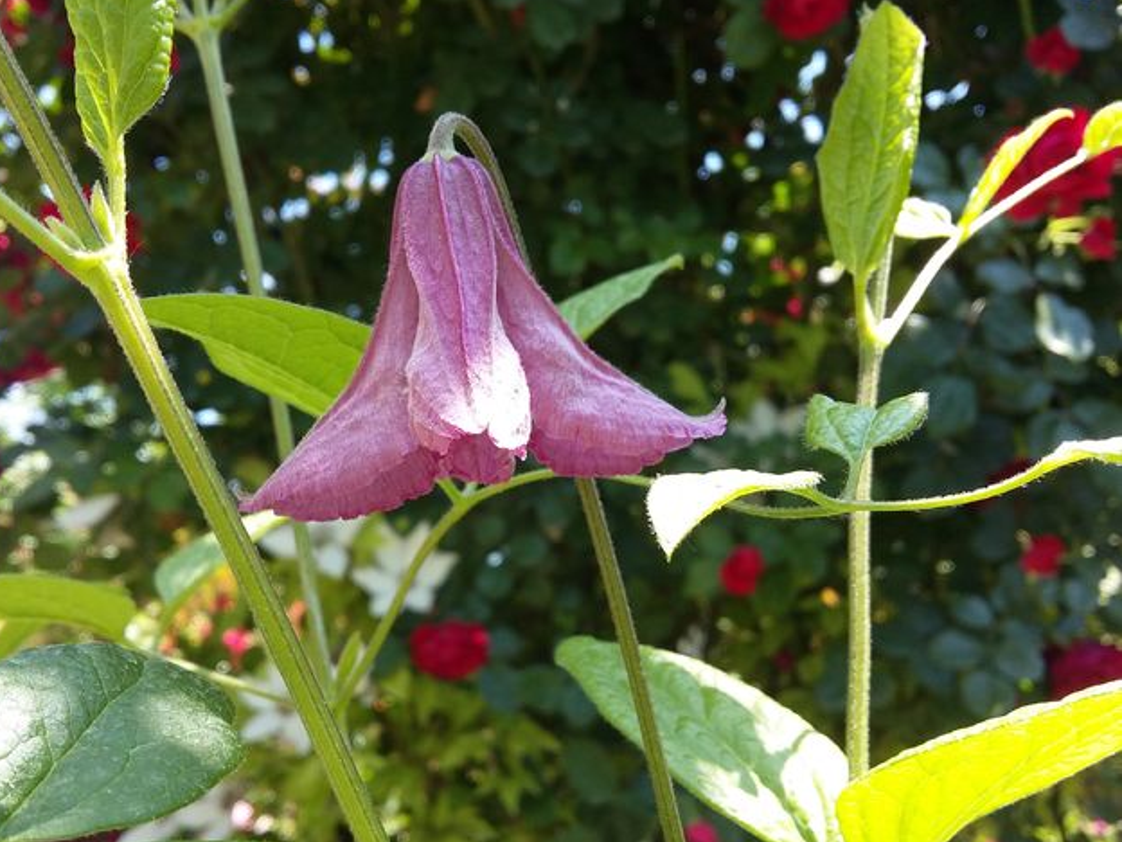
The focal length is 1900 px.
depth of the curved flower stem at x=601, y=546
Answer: 256 mm
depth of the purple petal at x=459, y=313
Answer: 248 mm
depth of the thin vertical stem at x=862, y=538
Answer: 264 mm
